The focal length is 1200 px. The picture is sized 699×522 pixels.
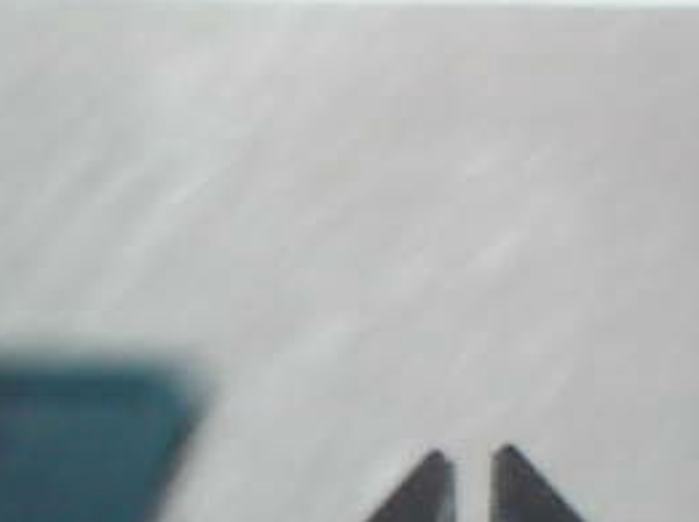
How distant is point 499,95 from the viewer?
0.64 meters

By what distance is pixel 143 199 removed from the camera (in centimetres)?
58.3

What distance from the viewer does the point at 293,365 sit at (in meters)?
0.48

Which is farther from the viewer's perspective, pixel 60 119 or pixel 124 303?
pixel 60 119

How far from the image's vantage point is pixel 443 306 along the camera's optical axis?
500 mm

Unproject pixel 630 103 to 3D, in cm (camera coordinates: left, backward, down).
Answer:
(-14.9, -62.9, -8.4)

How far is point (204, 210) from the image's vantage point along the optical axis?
571 millimetres

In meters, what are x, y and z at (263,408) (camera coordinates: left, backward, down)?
(0.032, -0.460, 0.055)

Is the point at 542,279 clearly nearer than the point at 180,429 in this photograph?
No

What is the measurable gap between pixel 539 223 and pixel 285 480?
0.603ft

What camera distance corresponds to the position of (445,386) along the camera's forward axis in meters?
0.46

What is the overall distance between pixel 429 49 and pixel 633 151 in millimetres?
156

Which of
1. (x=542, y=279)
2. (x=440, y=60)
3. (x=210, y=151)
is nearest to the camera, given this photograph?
(x=542, y=279)

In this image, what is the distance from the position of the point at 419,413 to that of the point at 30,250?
20.5 cm

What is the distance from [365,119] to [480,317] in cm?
17.4

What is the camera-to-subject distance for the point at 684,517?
0.40 metres

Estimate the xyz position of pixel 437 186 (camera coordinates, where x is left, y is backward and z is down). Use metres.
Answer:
(-0.042, -0.575, -0.036)

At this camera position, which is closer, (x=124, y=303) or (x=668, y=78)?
(x=124, y=303)

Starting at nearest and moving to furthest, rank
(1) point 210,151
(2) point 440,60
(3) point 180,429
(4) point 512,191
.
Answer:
1. (3) point 180,429
2. (4) point 512,191
3. (1) point 210,151
4. (2) point 440,60

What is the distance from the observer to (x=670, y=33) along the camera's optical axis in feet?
2.26

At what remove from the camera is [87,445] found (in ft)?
1.46

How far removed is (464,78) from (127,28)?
0.21m

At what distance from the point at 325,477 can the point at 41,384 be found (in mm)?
120
